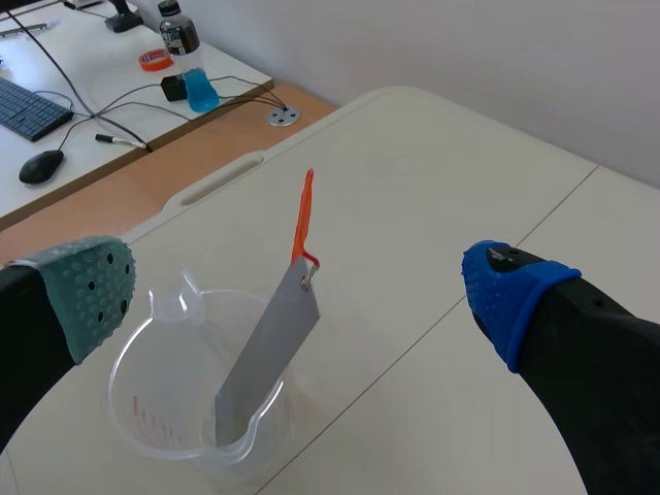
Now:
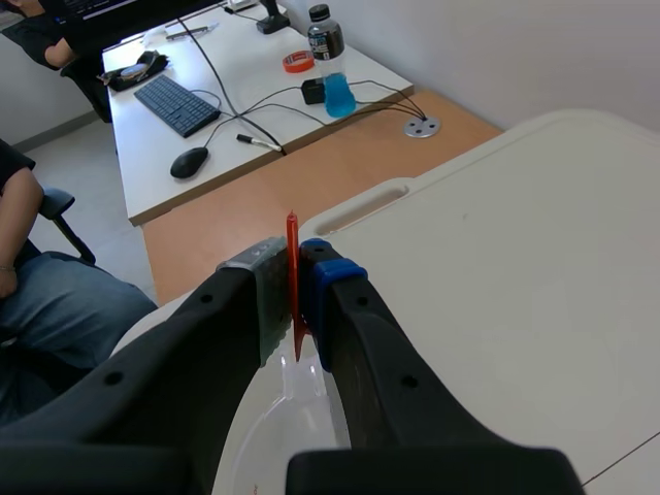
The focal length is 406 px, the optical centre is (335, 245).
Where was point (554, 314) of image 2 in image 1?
[383, 239]
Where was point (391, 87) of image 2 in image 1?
[252, 81]
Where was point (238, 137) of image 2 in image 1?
[97, 137]
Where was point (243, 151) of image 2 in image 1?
[104, 150]
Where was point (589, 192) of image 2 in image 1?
[406, 147]
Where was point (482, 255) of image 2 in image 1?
[326, 203]
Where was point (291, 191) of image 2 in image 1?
[161, 185]
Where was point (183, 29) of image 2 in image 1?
[16, 25]
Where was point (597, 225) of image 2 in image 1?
[412, 170]
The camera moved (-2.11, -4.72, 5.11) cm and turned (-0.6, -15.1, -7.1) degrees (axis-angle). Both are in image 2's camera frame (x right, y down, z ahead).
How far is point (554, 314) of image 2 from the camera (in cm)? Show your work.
Same point in image 1: (383, 239)
Lens distortion: small
With the camera's turn undone = (383, 239) rotated by (0.6, 15.1, 7.1) degrees = (498, 248)
Disparity in y = 248 − 314 = -66 px
Pixels from centre = 248 − 245 = 3 px
Depth = (focal length × move down − pixels from centre × move ahead) ÷ disparity = (406 × (-4.72) − 3 × 5.11) ÷ (-66) = (-1916.32 − 15.33) ÷ (-66) = -1931.65 ÷ (-66) = 29.3 cm
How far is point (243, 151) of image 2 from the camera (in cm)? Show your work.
Same point in image 1: (104, 150)
Lens distortion: small
With the camera's turn undone = (104, 150) rotated by (0.6, 15.1, 7.1) degrees = (241, 136)
Disparity in y = 136 − 151 = -15 px
Pixels from centre = 136 − 245 = -109 px
Depth = (focal length × move down − pixels from centre × move ahead) ÷ disparity = (406 × (-4.72) − (-109) × 5.11) ÷ (-15) = (-1916.32 − (-556.99)) ÷ (-15) = -1359.33 ÷ (-15) = 90.6 cm
